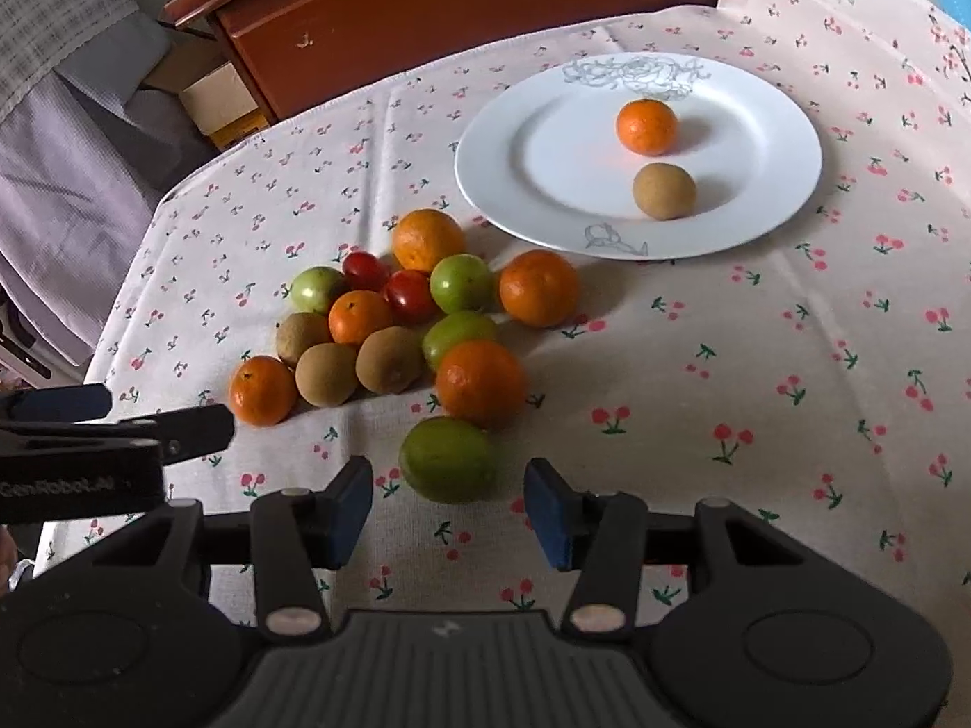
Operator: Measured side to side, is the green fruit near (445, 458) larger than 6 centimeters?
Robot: no
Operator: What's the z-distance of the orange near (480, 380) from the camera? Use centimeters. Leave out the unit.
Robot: 17.6
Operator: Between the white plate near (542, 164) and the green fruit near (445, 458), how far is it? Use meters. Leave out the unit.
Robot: 0.186
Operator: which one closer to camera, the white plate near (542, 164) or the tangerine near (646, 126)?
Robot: tangerine
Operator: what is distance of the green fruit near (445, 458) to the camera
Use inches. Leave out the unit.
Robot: 6.3
